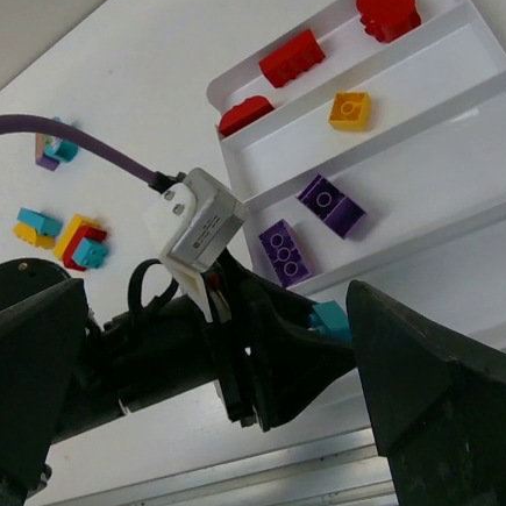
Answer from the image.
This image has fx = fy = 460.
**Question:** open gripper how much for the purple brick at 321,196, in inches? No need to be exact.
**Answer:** 1 in

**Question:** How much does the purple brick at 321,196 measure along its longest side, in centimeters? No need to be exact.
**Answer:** 5 cm

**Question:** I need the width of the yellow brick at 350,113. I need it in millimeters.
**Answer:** 36 mm

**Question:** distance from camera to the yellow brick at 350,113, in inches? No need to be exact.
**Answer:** 17 in

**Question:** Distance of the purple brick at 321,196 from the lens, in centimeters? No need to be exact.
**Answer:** 41 cm

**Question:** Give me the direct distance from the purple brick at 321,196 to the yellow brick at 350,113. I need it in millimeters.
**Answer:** 90 mm

